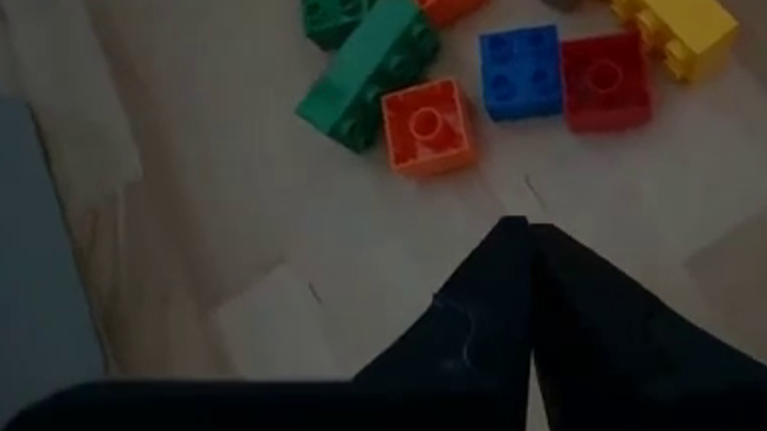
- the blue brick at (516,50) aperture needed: 3.1 centimetres.
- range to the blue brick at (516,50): 26.1 centimetres.
